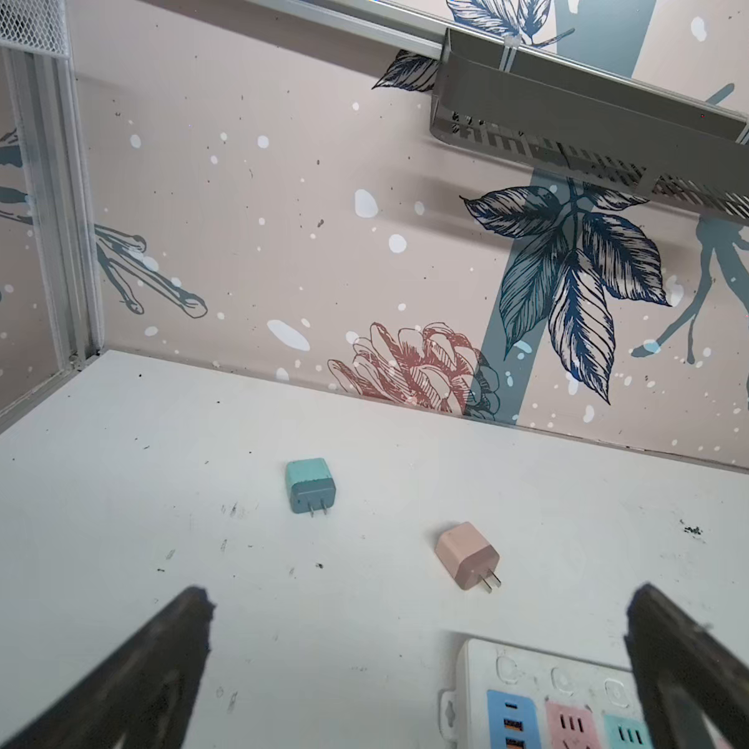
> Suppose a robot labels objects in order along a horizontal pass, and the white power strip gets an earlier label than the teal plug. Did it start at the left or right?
Right.
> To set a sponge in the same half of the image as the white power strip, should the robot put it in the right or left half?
Right.
